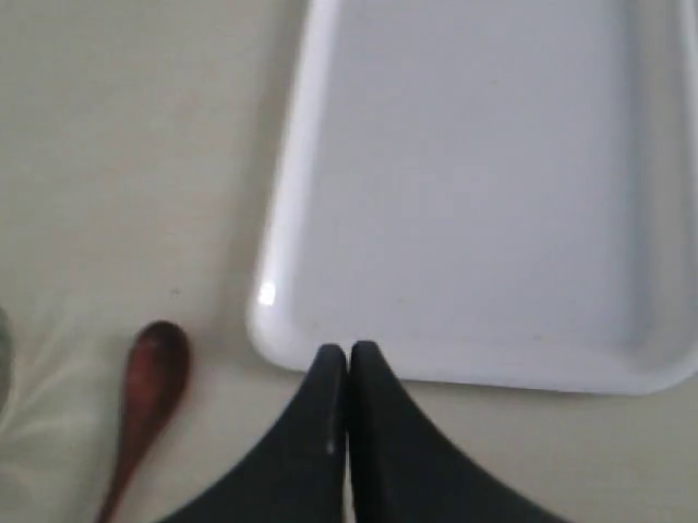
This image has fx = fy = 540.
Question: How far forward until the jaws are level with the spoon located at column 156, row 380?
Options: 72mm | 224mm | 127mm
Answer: 127mm

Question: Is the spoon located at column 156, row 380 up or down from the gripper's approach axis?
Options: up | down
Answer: down

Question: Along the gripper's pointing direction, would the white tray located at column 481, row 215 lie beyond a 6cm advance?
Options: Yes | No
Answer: Yes

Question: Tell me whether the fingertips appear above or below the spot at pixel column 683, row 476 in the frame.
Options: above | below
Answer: above

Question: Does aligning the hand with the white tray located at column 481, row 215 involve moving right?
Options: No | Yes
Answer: Yes

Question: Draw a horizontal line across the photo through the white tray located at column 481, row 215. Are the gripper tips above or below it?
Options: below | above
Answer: below

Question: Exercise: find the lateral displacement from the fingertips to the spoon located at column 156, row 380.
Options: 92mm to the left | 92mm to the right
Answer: 92mm to the left

